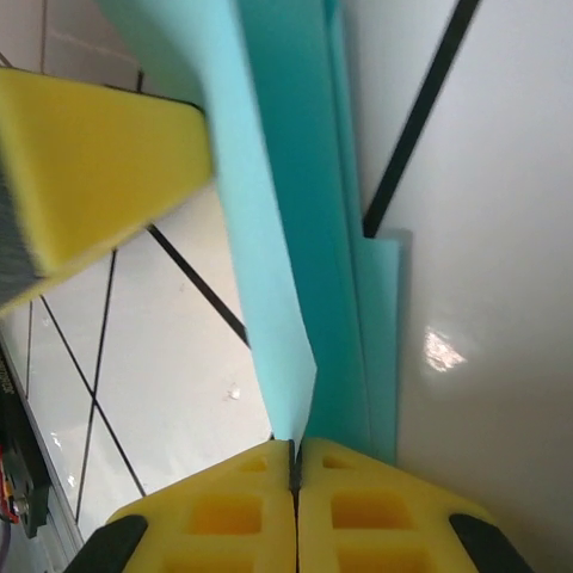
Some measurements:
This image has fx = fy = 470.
Alignment to the folds seen at (x=305, y=239), two components please: lateral and vertical.

0.1 cm right / 4.3 cm up

Measured only along the gripper's pointing direction, how far away from the fingertips is the folds seen at (x=305, y=239)?

Around 1.1 cm

